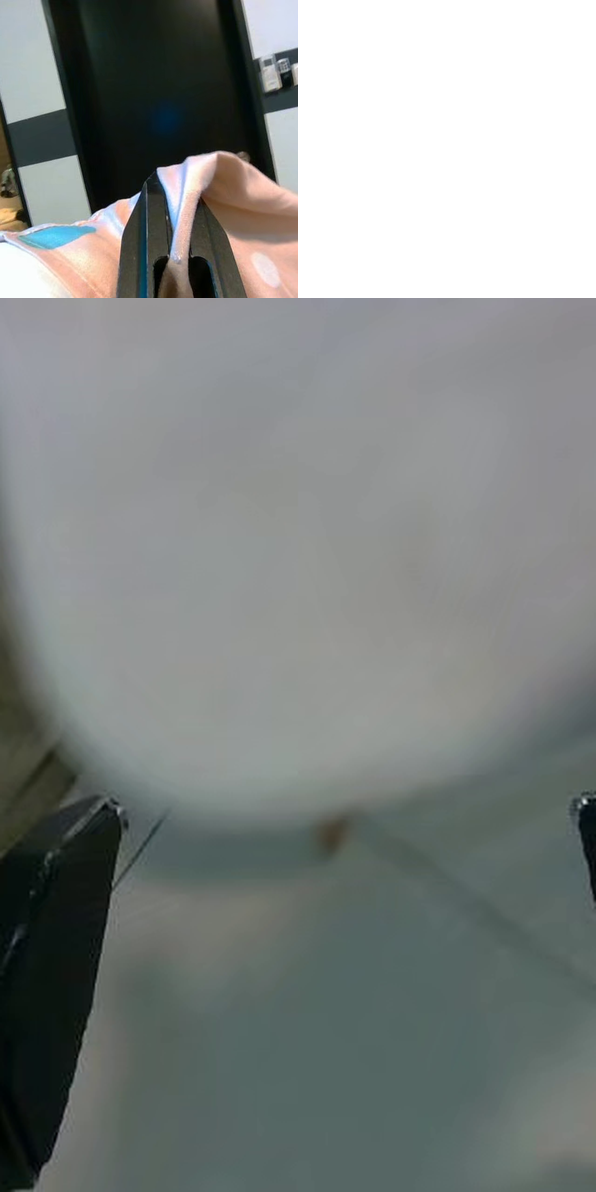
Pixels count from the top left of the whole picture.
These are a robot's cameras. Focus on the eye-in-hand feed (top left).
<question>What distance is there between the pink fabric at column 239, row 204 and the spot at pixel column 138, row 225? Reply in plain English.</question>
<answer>Looks like 5.5 cm.</answer>
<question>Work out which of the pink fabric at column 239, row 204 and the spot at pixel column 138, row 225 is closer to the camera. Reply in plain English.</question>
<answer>The closer one is the spot at pixel column 138, row 225.</answer>
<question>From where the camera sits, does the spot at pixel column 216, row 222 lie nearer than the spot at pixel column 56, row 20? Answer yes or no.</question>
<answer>Yes.</answer>
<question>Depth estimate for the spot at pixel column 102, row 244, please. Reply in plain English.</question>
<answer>9.6 cm.</answer>
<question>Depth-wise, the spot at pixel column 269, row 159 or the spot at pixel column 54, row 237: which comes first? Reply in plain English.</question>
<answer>Going with the spot at pixel column 54, row 237.</answer>
